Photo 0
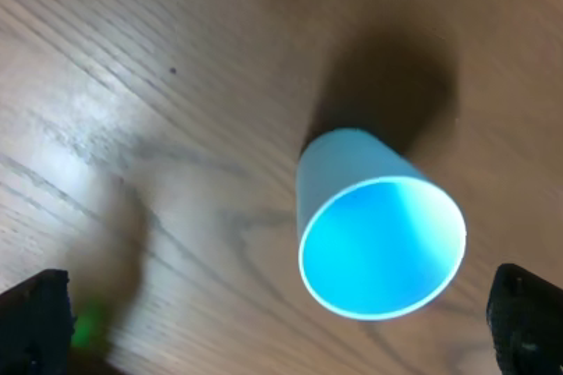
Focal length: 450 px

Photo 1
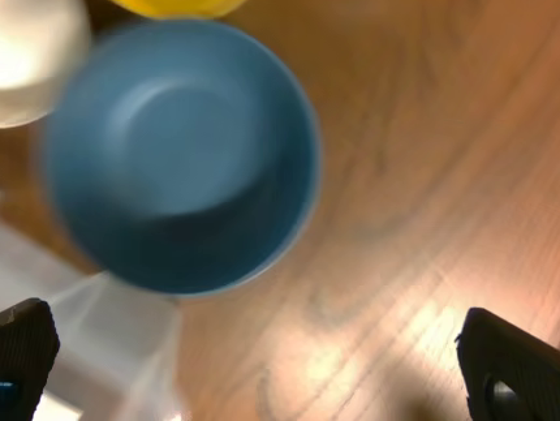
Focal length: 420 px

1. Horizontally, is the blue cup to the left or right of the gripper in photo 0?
right
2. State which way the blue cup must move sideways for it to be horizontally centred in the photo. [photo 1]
right
